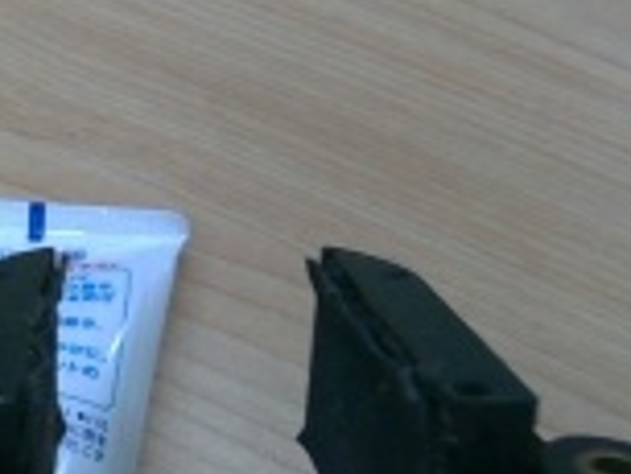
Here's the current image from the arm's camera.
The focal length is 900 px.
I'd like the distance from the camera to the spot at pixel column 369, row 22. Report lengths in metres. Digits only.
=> 0.224
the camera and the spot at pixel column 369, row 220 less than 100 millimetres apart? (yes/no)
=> no
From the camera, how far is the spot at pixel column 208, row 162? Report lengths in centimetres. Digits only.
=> 19.4
